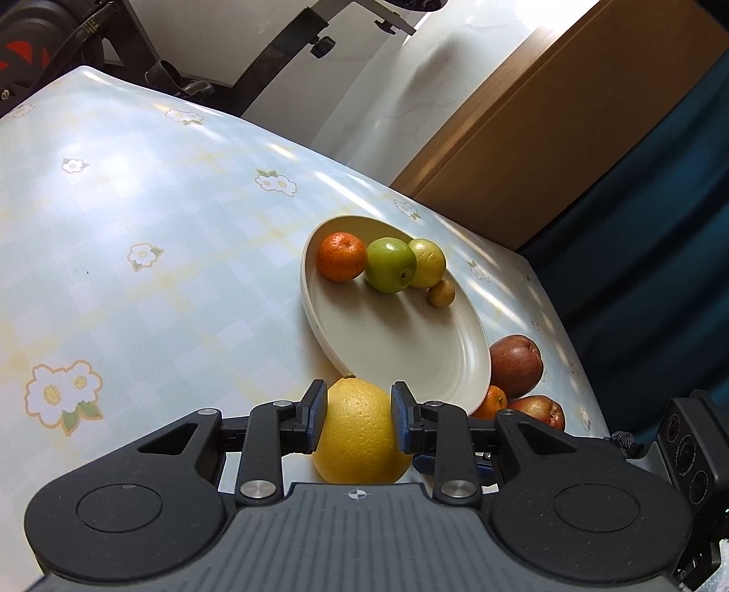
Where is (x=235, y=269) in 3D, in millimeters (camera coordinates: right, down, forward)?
(-87, -27, 227)

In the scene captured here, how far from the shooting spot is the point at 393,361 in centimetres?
26.3

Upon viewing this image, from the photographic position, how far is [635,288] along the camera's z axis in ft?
1.735

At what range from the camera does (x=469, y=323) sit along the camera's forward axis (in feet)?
1.095

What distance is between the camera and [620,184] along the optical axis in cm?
51.9

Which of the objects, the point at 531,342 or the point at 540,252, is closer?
the point at 531,342

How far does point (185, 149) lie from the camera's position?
0.264 meters

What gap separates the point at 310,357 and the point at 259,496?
0.545 feet

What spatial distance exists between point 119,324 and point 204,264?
0.246 feet

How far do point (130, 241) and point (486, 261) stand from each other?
0.491 meters

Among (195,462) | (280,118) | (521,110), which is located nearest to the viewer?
(195,462)

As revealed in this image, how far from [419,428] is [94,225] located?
22.8 cm

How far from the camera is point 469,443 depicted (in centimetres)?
7.9

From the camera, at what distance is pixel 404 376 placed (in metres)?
0.260

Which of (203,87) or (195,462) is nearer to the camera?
(195,462)

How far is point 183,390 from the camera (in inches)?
6.34

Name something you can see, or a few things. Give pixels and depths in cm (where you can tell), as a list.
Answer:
- small tangerine [490, 403]
- plate [401, 346]: 27.8 cm
- tablecloth [150, 291]: 17.8 cm

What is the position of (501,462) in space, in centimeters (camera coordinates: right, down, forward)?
(4.0, 4.3, 8.2)
